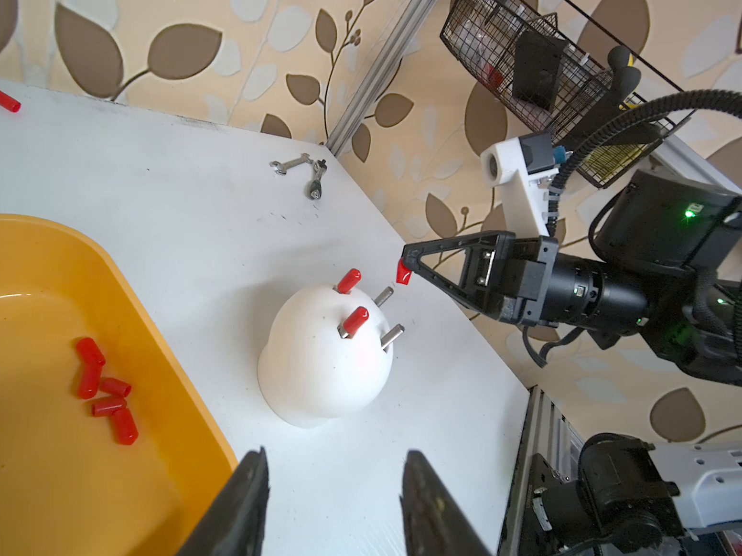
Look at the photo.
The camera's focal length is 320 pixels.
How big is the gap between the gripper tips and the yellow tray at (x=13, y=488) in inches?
~8.2 inches.
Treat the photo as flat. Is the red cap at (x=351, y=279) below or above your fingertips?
Above.
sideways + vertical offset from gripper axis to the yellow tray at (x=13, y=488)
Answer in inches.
7.2 inches left, then 3.5 inches down.
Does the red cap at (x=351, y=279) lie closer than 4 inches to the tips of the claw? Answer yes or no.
No.
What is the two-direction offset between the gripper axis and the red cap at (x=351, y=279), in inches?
0.5 inches right, then 1.2 inches down.
